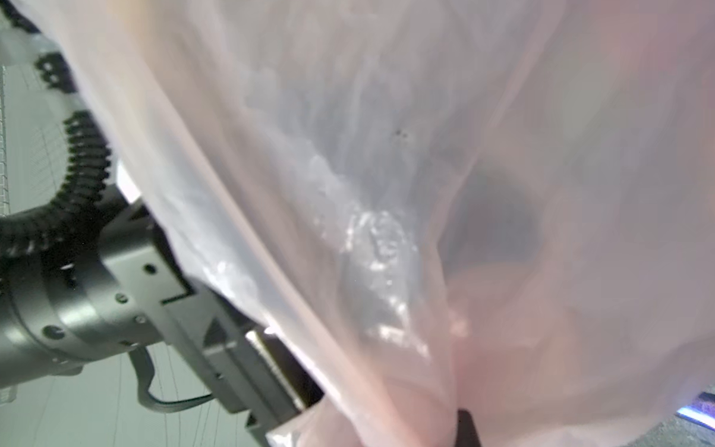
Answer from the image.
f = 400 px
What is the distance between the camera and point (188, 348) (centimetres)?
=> About 16.3 cm.
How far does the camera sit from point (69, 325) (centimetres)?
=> About 16.8 cm.
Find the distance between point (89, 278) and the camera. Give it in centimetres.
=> About 16.0 cm.
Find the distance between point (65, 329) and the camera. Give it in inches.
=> About 6.6 in.
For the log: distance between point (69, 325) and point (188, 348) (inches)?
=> About 1.6 in.
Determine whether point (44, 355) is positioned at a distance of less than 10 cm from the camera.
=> No.
